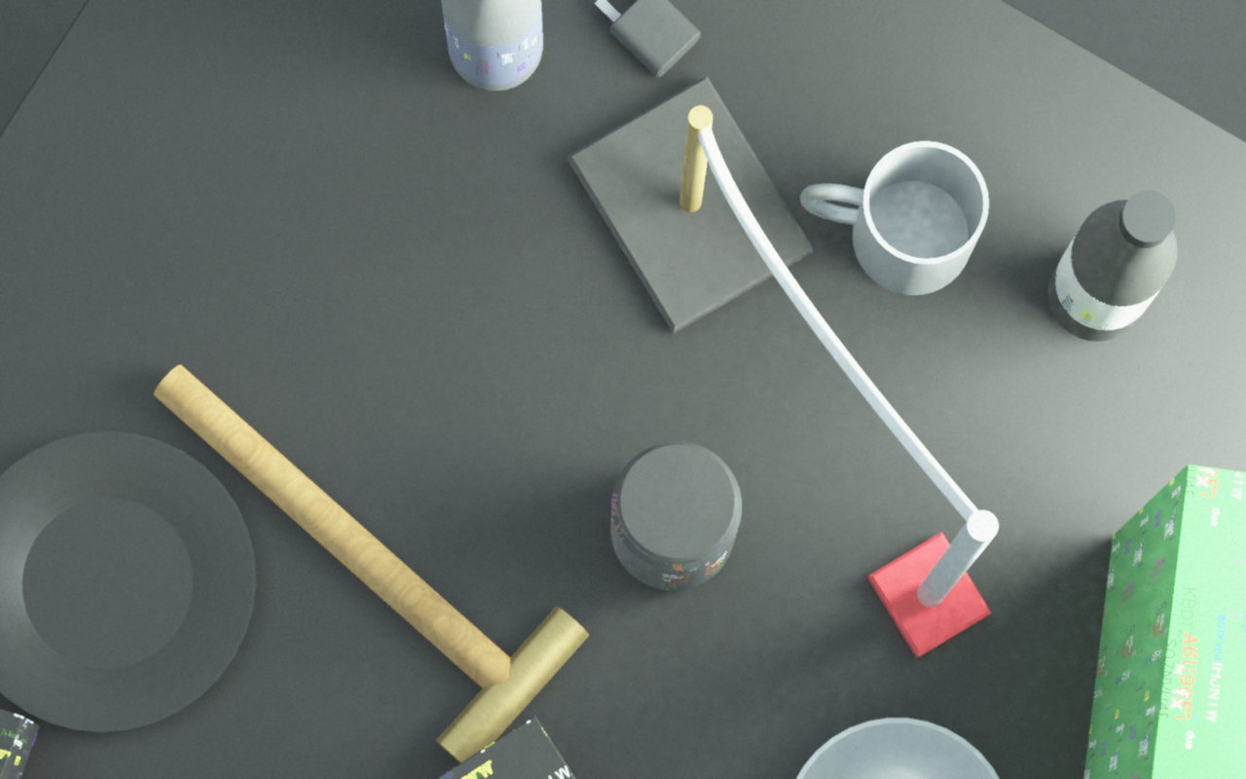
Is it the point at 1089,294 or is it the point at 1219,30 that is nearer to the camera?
the point at 1089,294

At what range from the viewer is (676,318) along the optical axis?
2.36 meters

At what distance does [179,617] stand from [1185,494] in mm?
646

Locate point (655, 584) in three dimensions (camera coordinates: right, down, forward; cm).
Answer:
(2.0, 11.9, 232.8)

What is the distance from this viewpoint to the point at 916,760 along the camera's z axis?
7.609ft

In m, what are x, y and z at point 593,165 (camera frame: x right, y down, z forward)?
(-0.019, -0.140, 2.379)

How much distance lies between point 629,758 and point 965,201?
402mm

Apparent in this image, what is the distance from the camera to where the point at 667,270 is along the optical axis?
7.771ft

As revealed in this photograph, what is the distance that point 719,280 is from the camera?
93.22 inches

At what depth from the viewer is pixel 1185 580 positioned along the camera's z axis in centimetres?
205.3

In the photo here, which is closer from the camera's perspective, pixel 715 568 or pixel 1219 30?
pixel 715 568

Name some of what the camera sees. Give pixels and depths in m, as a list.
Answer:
- bottle (1115, 267): 2.217 m
- hammer (385, 574): 2.325 m

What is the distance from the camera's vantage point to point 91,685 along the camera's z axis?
7.640ft

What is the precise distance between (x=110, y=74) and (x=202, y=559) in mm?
315

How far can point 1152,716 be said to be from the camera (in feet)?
6.77

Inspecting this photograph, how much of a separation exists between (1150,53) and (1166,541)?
1049mm

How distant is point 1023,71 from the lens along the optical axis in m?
2.41
